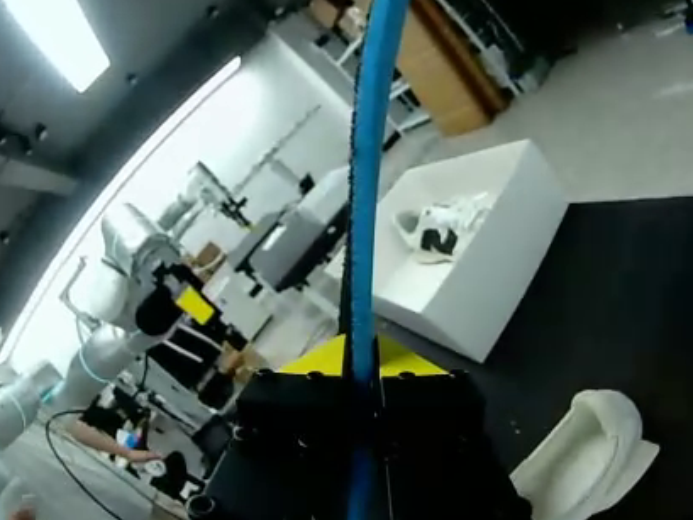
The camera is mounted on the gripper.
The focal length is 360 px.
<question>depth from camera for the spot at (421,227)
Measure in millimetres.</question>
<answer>673 millimetres</answer>
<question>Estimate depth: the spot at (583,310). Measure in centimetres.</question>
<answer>37.8 centimetres</answer>
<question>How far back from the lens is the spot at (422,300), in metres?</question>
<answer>0.661 metres</answer>
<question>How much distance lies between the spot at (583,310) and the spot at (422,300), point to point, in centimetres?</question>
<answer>32.2 centimetres</answer>
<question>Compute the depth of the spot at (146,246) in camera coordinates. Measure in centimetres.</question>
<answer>47.4 centimetres</answer>
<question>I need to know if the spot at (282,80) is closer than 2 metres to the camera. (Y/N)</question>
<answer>N</answer>
